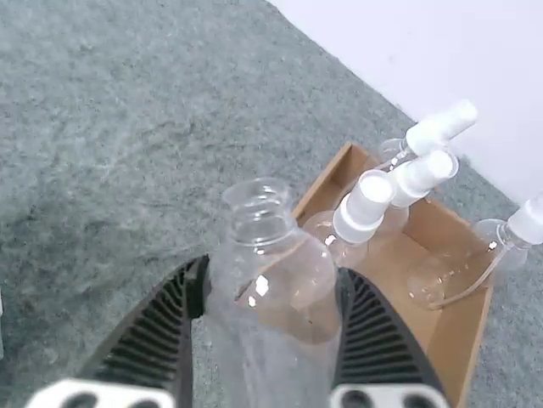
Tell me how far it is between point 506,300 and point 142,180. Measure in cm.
approximately 33.9 cm
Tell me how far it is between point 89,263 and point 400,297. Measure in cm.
approximately 23.1 cm
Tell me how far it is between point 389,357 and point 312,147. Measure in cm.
approximately 29.0 cm
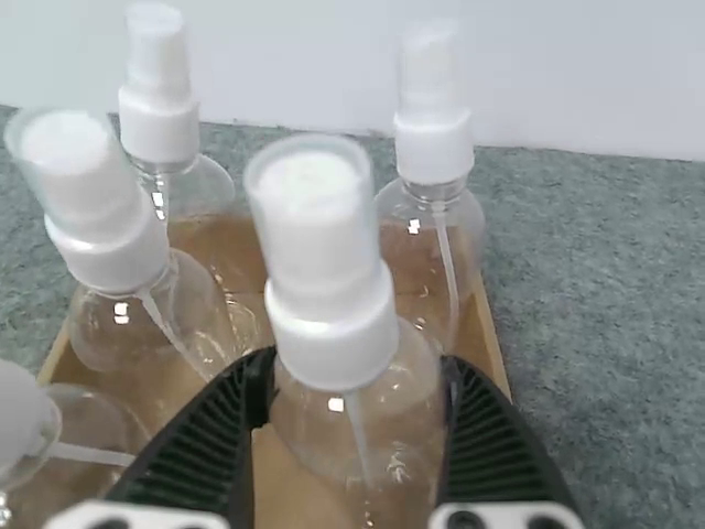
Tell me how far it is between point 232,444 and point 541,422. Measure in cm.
approximately 15.5 cm
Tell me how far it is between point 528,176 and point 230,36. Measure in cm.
approximately 20.9 cm
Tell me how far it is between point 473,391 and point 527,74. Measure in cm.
approximately 25.0 cm
